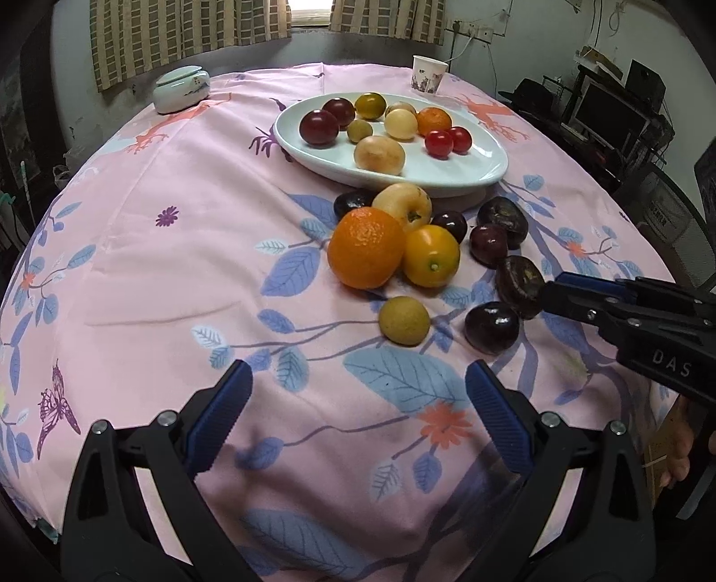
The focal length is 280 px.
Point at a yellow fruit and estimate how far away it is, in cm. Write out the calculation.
Location: (403, 320)
Opposite edges: (380, 308), (428, 332)
Size in the image = sqrt((428 - 380)^2 + (332 - 308)^2) = 54 px
Physical size: about 2.8 cm
Distance from the camera = focal length * physical size / size in the image = 280 * 2.8 / 54 = 14.5 cm
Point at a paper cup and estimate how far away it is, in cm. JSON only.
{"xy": [428, 71], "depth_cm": 40.4}
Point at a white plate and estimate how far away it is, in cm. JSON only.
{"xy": [428, 168], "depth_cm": 25.5}
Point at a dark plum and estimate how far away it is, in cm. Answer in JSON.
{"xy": [491, 324], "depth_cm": 13.1}
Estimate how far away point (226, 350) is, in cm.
13.6
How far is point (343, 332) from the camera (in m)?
0.149
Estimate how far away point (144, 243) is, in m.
0.179
